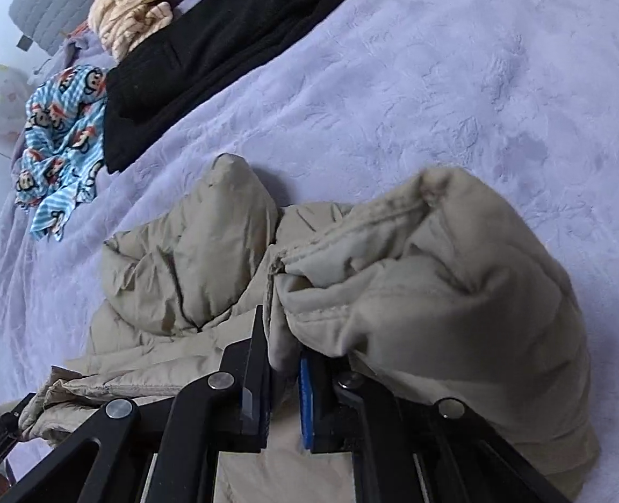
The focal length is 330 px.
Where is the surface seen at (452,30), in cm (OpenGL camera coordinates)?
(14.4, 20.9, -24.6)

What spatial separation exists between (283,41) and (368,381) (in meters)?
0.41

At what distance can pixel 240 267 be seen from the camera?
24.9cm

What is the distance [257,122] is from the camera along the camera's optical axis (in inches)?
13.23

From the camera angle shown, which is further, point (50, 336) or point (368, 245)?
point (50, 336)

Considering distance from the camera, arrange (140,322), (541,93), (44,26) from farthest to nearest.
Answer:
1. (44,26)
2. (140,322)
3. (541,93)

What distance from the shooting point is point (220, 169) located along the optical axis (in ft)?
0.80

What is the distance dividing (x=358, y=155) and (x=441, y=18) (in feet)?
0.60

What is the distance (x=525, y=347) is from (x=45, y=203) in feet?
2.54

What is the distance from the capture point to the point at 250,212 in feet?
0.79

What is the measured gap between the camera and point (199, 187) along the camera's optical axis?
0.874 feet

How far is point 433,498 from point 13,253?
115.5 cm

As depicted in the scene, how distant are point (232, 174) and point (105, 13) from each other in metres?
0.81

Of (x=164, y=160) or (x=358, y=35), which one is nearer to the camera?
(x=358, y=35)

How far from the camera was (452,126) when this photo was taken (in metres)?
0.23

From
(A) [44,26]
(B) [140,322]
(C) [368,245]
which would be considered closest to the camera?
(C) [368,245]

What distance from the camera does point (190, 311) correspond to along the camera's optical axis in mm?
274

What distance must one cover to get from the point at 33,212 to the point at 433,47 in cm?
97.5

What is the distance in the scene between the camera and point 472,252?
74mm

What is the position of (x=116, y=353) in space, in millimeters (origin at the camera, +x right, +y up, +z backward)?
(-211, -117, -312)

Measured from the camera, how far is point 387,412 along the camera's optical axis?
0.07m

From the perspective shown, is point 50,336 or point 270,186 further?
point 50,336

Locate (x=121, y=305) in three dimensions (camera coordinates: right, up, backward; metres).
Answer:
(-0.194, -0.059, -0.302)
